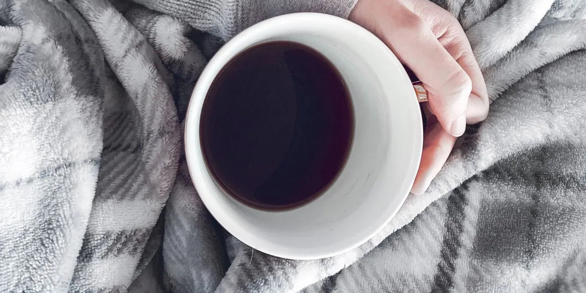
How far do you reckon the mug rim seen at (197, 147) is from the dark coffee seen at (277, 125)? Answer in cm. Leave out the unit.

5.5

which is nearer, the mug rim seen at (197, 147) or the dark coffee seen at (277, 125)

mug rim

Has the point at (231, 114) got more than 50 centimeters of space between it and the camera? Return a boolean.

false

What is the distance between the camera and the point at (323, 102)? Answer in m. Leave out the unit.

0.307

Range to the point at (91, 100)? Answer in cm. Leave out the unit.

28.8

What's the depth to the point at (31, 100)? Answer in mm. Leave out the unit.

267

